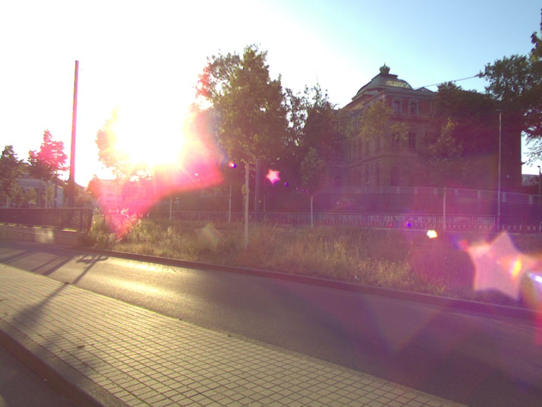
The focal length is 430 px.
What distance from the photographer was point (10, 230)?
2726 cm

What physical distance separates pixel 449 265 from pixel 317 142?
42.4 metres

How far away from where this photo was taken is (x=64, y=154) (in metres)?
29.9

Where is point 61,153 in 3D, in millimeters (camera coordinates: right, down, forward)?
(-13398, -3164, 29519)

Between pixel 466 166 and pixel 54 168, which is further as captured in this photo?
pixel 54 168

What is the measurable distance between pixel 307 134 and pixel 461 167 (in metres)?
32.0

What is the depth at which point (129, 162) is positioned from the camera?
71.5 ft

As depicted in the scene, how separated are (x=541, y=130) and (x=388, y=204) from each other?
980 inches

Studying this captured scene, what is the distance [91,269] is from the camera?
11.7 m

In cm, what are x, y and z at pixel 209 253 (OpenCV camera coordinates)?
(-189, 153, 1385)

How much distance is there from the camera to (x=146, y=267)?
12.2 m

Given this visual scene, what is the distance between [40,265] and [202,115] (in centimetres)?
5035

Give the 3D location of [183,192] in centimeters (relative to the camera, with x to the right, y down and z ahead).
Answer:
(-906, -121, 4657)

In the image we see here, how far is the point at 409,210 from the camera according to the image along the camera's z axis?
41891 millimetres

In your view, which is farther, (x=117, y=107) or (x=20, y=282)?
(x=117, y=107)

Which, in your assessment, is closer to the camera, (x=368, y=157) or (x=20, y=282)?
(x=20, y=282)

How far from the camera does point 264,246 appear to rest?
1435 cm

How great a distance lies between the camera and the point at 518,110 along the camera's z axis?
50.0 metres

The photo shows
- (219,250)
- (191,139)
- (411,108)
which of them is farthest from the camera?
(411,108)

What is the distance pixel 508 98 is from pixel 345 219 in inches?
1103

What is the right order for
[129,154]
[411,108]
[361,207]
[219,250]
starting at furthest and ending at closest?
[411,108], [361,207], [129,154], [219,250]

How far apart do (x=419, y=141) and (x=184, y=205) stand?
39.9m

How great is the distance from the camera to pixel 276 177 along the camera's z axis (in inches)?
2065
